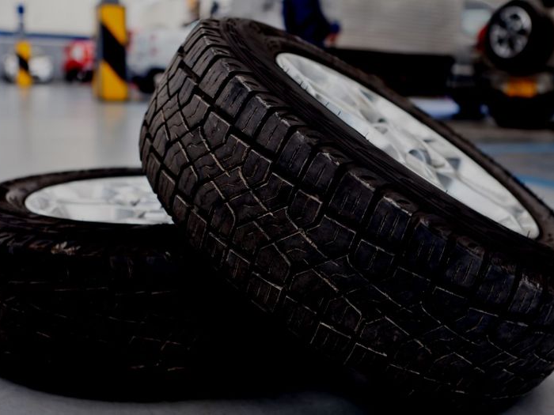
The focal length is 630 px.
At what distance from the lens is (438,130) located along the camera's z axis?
4.48 ft

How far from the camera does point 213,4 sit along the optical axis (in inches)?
269

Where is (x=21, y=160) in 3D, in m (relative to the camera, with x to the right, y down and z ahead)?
(-1.23, -0.22, 2.97)

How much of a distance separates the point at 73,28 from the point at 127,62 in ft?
28.0

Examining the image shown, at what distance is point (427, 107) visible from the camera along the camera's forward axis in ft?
26.7

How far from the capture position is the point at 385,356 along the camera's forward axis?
0.75 m

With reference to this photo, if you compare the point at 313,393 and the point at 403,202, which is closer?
the point at 403,202

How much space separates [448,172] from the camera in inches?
49.8

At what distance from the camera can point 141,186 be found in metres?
1.44

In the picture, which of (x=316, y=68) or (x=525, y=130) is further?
(x=525, y=130)

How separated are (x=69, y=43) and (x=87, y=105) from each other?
9.22m

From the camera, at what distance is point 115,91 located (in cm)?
772

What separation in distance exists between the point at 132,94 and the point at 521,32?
5693 mm

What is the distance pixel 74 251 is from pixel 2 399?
23cm

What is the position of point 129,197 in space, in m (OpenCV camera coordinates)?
(-0.33, -0.02, 1.38)

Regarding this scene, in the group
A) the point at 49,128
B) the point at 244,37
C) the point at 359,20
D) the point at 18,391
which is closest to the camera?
the point at 18,391

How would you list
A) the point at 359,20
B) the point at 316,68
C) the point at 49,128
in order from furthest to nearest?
1. the point at 359,20
2. the point at 49,128
3. the point at 316,68

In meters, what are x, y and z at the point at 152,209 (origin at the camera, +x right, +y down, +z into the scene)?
(-0.27, 0.00, 1.33)

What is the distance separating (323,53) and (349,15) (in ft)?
14.0

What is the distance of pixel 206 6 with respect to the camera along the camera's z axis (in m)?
10.1

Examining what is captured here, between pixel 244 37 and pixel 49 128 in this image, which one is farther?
pixel 49 128

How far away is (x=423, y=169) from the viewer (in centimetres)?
114

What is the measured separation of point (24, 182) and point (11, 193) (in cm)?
11
